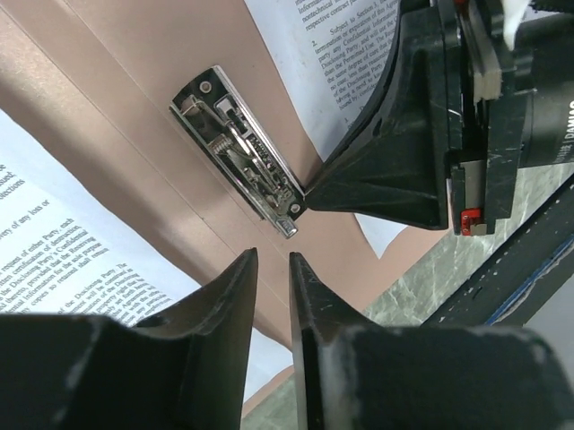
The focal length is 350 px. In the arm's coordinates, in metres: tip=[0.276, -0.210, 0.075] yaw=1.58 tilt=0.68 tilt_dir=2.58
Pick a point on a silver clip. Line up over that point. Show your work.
Silver clip: pixel (210, 107)
Where the gripper would land: (233, 215)
Error right in the picture ≈ -0.011 m
Error up in the picture ≈ 0.060 m
Picture right, in the arm's axes = (cos(yaw), sin(yaw)) = (cos(1.58), sin(1.58)) = (-0.009, 1.000)
Picture up, in the arm's axes = (-sin(yaw), cos(yaw)) = (-1.000, -0.009)
Move = error right · picture right + error up · picture up = -0.011 · (-0.009, 1.000) + 0.060 · (-1.000, -0.009) = (-0.060, -0.012) m
Target = tip + move = (0.276, -0.210) + (-0.060, -0.012) = (0.216, -0.222) m
Length of the move = √((-0.060)² + (-0.012)²) = 0.061 m
Lined up already (within 0.02 m)? 0.061 ≥ 0.02, so no
